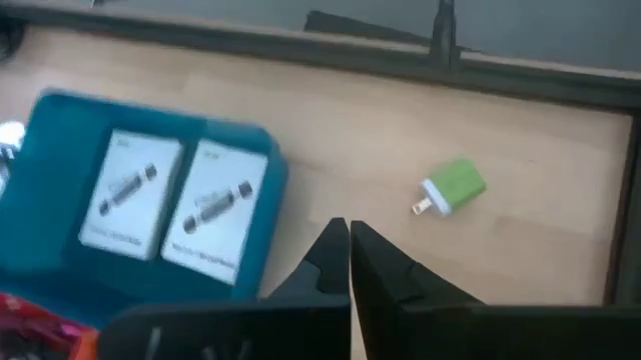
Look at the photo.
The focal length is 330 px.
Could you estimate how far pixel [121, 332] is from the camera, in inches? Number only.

1.4

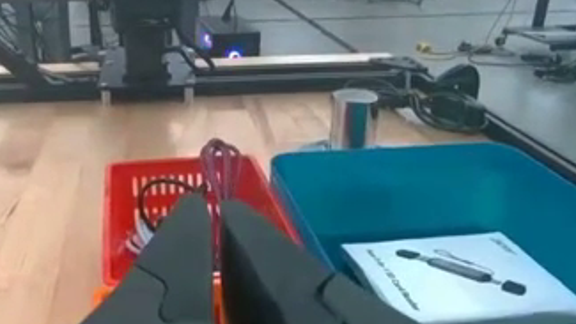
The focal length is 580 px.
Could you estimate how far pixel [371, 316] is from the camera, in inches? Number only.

2.7

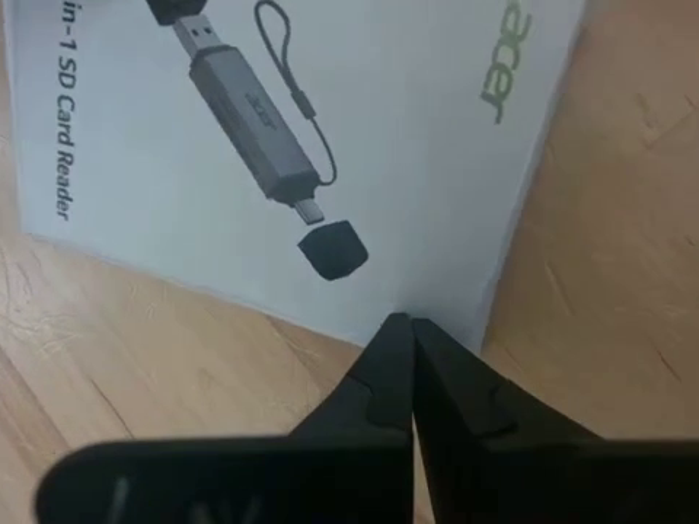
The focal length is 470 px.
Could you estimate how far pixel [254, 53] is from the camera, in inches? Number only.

3.9

